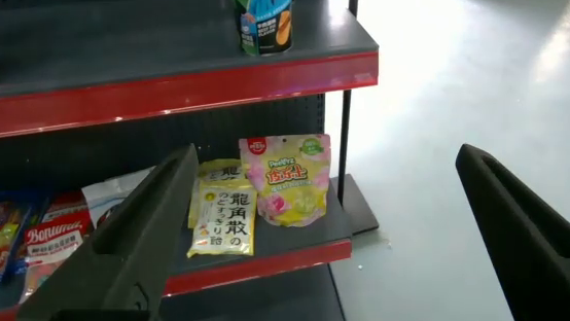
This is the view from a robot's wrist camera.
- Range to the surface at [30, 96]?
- It's roughly 14.5 inches from the lens.
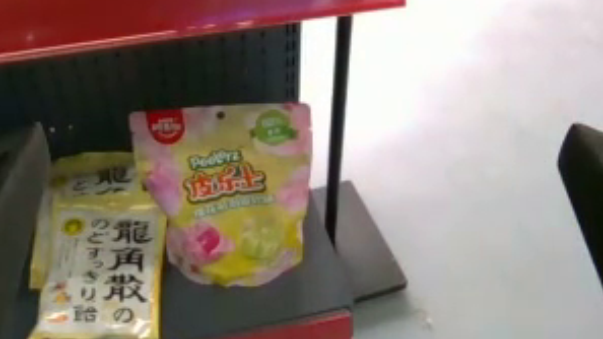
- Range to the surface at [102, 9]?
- It's roughly 14.8 inches from the lens.
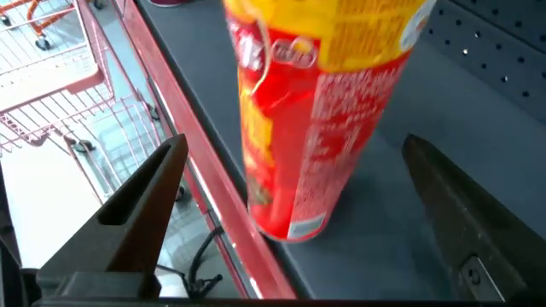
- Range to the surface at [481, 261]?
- It's roughly 2.9 inches from the lens.
